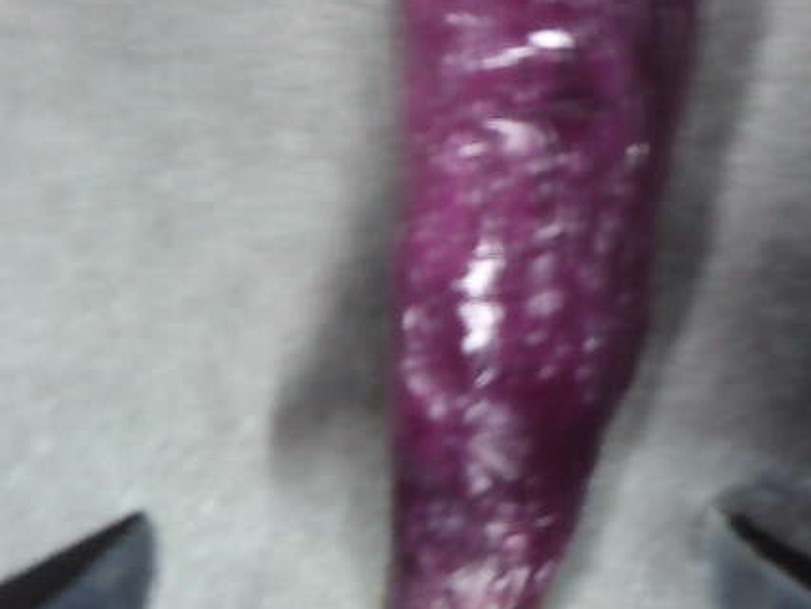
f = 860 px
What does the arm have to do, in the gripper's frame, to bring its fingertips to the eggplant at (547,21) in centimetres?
1.1 centimeters right, then 7.4 centimeters up, then 1.9 centimeters back.

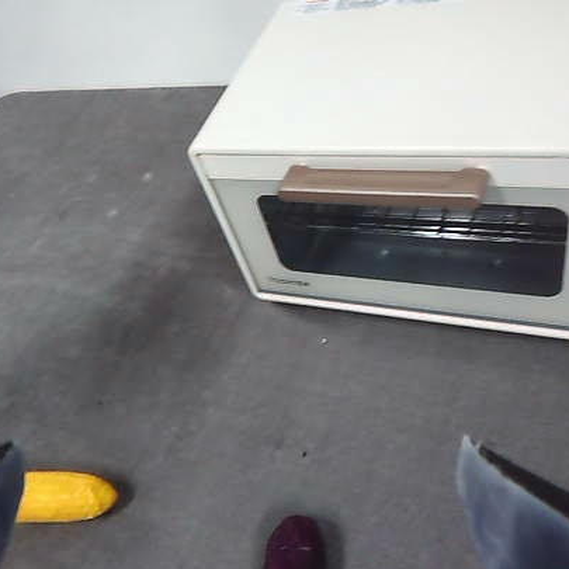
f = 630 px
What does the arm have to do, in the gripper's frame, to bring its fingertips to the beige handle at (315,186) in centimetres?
4.4 centimeters right, then 1.3 centimeters up, then 31.0 centimeters forward.

